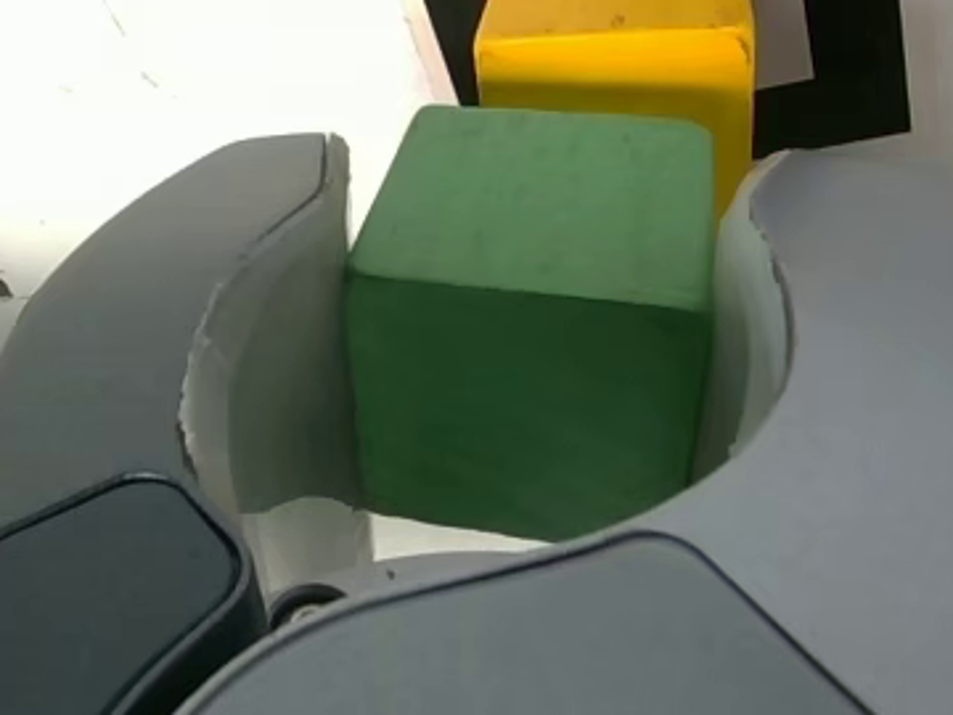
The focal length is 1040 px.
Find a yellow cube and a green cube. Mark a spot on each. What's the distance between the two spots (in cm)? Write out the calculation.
Yellow cube: pixel (623, 22), depth ≈ 15.0 cm
Green cube: pixel (528, 313), depth ≈ 10.9 cm
Difference in the image plane ≈ 4.5 cm
Depth difference = 15.0 − 10.9 = 4.1 cm
Total distance = √(difference in the image plane² + depth difference²) = √(4.5² + 4.1²) = 6.1 cm
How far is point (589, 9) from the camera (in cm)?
15.6
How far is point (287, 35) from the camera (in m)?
0.25
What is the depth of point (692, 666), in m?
0.06
